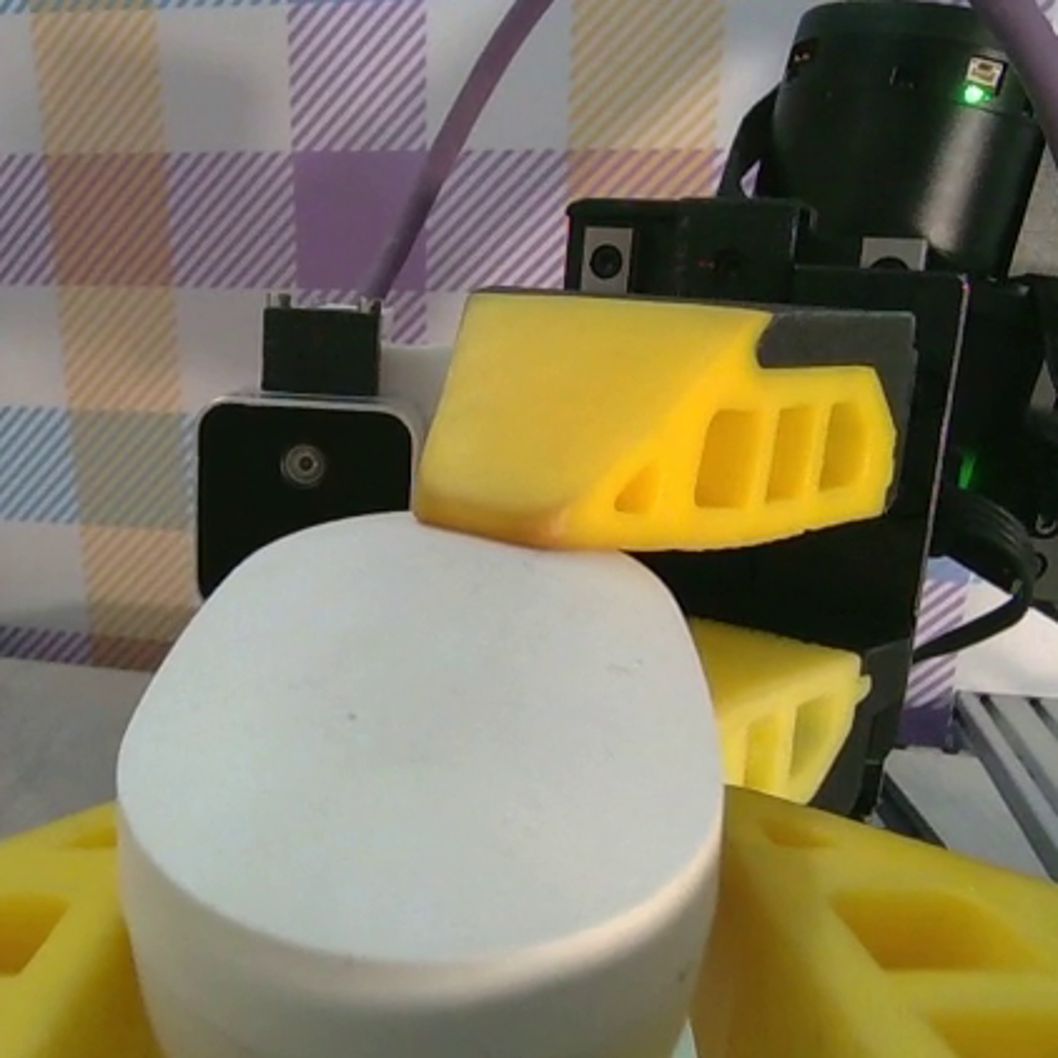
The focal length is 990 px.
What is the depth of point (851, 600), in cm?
14.5
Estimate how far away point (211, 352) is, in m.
0.677
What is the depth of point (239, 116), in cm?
63.2
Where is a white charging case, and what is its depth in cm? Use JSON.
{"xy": [419, 780], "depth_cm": 5.8}
